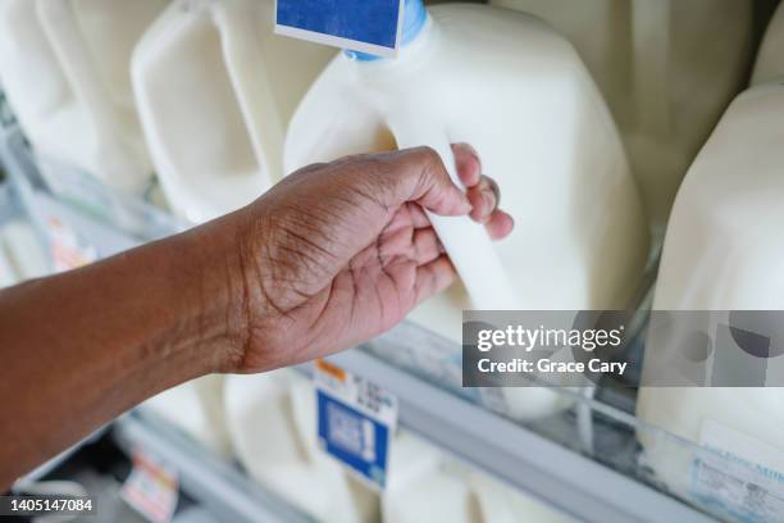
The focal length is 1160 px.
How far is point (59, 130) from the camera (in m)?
0.681
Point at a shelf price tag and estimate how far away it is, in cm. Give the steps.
Position in the image: (355, 422)
Opposite edges: (329, 363), (383, 487)
Size in pixels = √((383 − 329)² + (487 − 363)²) = 135 px
True size ≈ 6.8 cm
Depth = focal length × true size ÷ size in pixels = 1160 × 6.8 ÷ 135 = 58.4 cm
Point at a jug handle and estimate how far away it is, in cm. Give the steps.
Position in the image: (460, 230)
Opposite edges: (404, 112), (498, 309)
Size in pixels = √((498 − 404)² + (309 − 112)²) = 218 px
True size ≈ 8.5 cm
Depth = focal length × true size ÷ size in pixels = 1160 × 8.5 ÷ 218 = 45.2 cm
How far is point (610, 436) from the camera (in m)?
0.480
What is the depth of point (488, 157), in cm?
44.9
